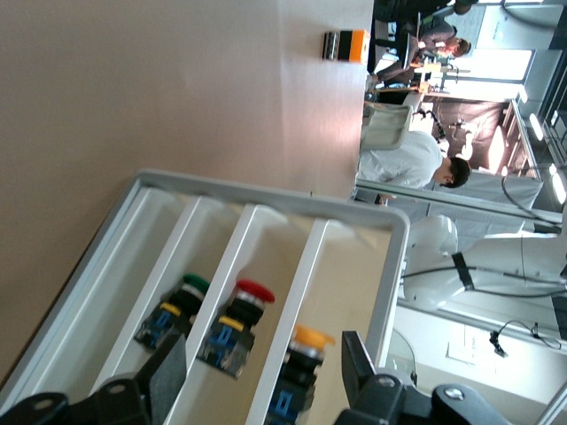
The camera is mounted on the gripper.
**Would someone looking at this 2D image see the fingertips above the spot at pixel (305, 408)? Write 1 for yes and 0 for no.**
1.

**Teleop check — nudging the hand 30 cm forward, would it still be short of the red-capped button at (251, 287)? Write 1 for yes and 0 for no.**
0

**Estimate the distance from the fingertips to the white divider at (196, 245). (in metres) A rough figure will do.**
About 0.20 m straight-line.

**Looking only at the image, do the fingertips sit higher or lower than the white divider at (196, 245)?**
The fingertips are lower in the image.

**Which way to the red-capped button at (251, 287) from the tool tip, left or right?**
It's left for the red-capped button at (251, 287).

